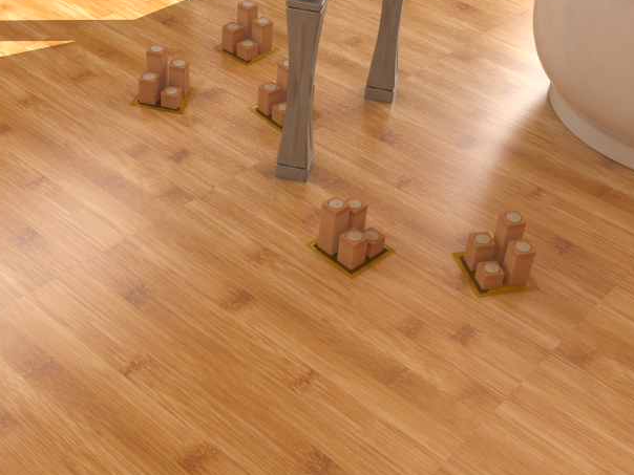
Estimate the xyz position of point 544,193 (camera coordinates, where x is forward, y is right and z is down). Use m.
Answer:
(2.25, 0.55, -0.11)

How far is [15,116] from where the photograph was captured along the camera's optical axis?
232cm

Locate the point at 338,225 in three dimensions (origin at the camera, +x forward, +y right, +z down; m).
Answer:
(1.97, 0.05, -0.02)

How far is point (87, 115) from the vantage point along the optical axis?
7.72 ft

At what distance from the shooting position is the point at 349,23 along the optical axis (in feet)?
9.34

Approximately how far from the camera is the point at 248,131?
2.35 meters

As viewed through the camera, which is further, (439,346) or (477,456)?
(439,346)

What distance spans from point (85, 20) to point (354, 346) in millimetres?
1471

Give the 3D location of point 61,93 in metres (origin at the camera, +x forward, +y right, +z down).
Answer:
(2.42, -0.67, -0.38)

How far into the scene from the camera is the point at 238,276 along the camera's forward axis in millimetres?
1939

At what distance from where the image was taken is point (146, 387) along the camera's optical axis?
1.69m

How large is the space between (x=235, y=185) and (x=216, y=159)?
110 mm

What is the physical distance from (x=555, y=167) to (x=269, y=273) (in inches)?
32.8

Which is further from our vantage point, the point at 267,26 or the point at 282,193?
the point at 267,26

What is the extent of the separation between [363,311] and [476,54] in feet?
3.86

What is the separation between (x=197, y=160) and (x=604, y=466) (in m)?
1.15

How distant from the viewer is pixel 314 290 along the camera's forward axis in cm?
192

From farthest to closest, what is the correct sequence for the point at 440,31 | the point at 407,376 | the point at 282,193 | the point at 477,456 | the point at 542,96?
the point at 440,31, the point at 542,96, the point at 282,193, the point at 407,376, the point at 477,456

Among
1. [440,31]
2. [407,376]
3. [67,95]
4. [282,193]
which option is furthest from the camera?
[440,31]

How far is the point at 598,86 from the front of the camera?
2.17 meters

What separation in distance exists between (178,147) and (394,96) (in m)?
0.62

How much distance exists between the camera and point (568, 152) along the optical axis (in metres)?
2.39

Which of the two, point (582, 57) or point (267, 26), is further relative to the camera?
point (267, 26)
